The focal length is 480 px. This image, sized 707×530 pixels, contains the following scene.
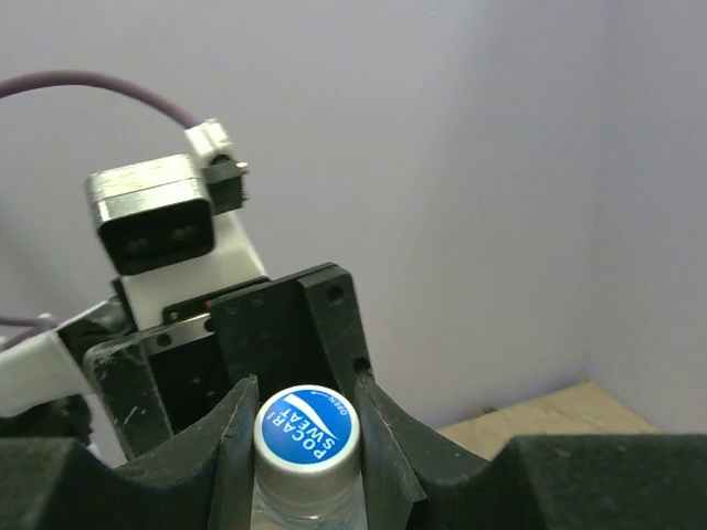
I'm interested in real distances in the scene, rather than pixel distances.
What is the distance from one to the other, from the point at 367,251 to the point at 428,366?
0.845 feet

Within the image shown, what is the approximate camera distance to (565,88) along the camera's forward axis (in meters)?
0.777

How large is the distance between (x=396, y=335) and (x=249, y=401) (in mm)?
743

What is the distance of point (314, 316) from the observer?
0.648 feet

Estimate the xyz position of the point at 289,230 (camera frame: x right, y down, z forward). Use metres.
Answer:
(-0.099, -0.053, 0.731)

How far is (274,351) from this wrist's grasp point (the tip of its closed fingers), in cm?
6.6

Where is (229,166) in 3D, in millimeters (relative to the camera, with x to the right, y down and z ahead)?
(-50, -40, 189)

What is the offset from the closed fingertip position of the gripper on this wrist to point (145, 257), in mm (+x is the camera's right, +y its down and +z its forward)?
(-68, -40, 36)

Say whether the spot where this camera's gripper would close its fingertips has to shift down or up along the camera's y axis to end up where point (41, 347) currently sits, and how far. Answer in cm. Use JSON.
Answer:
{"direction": "down", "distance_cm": 2.6}

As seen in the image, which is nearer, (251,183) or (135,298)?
(135,298)

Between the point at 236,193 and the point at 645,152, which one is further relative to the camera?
the point at 645,152

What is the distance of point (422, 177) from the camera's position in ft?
2.496

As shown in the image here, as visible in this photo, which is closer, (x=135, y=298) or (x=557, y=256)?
(x=135, y=298)

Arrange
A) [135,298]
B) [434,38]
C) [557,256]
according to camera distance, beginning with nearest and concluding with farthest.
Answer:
[135,298] → [434,38] → [557,256]

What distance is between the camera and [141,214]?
16.2 cm

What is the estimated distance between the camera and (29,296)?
0.657m

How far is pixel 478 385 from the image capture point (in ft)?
3.049

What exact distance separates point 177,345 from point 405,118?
23.75 inches

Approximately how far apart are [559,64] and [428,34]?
222 mm

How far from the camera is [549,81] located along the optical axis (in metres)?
0.767

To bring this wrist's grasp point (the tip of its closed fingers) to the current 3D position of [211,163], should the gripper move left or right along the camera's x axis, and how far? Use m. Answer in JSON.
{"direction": "left", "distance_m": 0.045}

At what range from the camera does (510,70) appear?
0.743 meters

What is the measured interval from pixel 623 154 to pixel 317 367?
30.29 inches

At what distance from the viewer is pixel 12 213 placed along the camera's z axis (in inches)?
24.33

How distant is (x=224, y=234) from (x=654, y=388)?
0.871m

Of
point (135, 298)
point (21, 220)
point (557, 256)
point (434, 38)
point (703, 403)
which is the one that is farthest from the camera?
point (557, 256)

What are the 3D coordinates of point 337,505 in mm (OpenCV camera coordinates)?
(-4, 64, 127)
